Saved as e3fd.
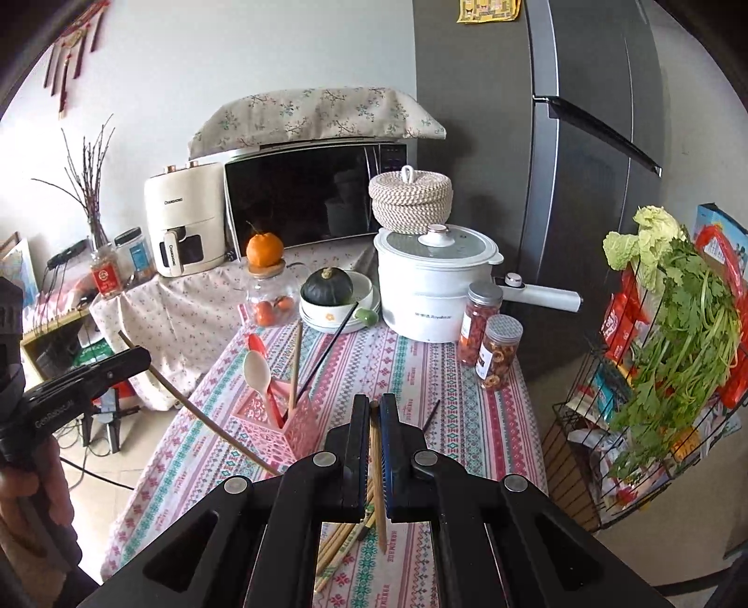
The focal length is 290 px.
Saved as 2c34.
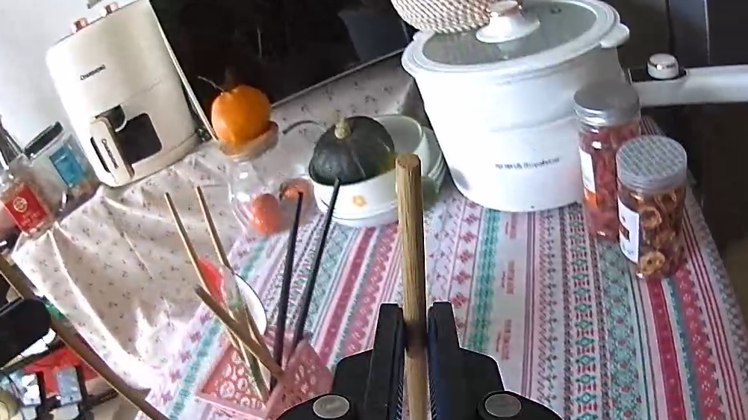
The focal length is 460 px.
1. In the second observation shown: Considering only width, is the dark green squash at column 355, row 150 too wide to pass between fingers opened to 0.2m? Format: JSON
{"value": false}
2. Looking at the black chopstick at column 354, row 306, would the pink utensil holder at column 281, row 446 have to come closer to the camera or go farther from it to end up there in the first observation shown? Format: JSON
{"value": "farther"}
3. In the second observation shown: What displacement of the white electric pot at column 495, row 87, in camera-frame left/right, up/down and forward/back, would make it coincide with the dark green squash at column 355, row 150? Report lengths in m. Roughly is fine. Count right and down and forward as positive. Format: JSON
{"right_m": -0.14, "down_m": 0.04, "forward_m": 0.14}
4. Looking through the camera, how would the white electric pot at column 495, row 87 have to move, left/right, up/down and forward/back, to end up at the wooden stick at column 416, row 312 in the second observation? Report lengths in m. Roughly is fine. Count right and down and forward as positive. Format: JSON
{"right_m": -0.07, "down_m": 0.13, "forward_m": -0.26}
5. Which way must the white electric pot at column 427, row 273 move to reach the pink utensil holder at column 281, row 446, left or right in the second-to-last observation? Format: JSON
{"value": "left"}
